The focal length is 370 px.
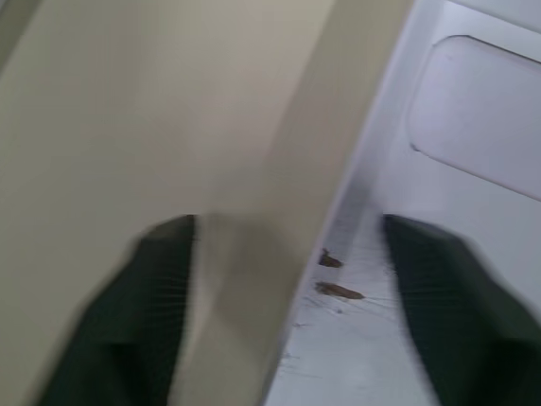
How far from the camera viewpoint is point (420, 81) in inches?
4.51

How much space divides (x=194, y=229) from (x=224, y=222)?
0.035ft

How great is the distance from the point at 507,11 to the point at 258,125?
86 millimetres

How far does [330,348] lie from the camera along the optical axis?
102 mm

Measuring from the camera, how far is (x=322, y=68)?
0.366ft

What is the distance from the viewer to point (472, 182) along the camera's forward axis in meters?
0.11

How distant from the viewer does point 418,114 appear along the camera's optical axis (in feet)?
0.37

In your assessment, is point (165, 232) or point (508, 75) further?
point (508, 75)

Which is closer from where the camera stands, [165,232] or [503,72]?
[165,232]

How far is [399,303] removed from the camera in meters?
0.09

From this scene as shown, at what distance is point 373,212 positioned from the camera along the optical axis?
0.11 meters

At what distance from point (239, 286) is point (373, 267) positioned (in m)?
0.04

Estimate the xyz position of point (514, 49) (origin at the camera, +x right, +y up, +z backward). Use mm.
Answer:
(75, 47, -116)

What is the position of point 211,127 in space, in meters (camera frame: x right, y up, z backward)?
(-0.017, 0.022, -0.109)

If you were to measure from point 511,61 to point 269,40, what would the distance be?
0.245 feet

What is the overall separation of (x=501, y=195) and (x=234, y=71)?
0.285ft

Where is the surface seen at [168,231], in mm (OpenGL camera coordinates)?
(-23, -6, -84)

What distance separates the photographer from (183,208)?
105mm

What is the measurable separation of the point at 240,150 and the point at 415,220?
0.05 meters

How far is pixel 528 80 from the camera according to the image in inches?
4.53
